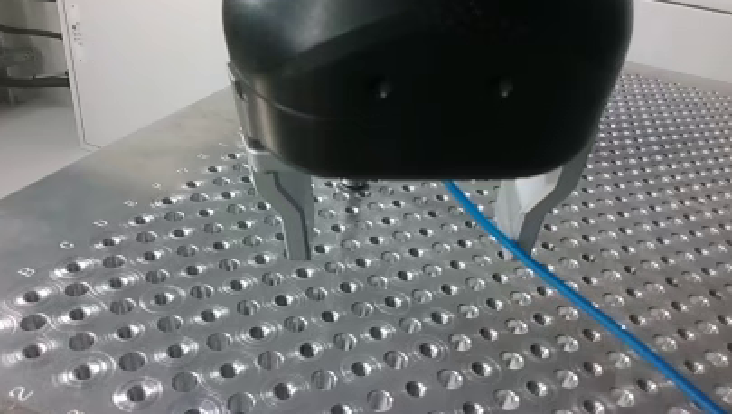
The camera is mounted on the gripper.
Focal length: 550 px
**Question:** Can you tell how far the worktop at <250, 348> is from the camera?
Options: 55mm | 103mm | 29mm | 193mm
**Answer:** 193mm

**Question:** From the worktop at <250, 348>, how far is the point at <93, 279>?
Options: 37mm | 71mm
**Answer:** 71mm

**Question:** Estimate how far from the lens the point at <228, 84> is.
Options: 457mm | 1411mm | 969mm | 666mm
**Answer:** 1411mm

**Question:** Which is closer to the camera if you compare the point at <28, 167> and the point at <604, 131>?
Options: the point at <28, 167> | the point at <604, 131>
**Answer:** the point at <604, 131>

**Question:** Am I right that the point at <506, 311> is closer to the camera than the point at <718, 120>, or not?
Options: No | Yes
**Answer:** Yes

